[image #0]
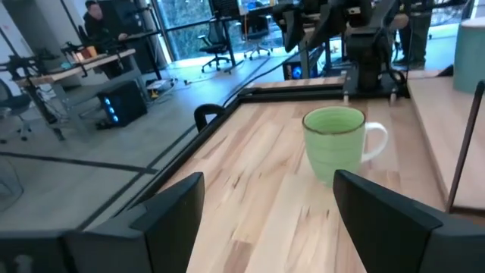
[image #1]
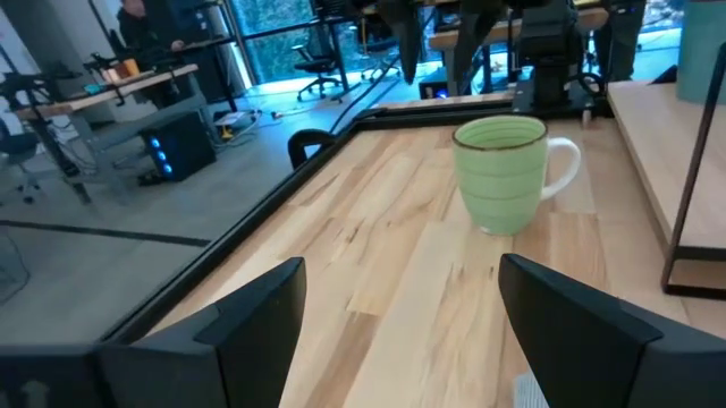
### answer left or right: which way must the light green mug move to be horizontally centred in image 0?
Left

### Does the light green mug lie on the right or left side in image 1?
Right

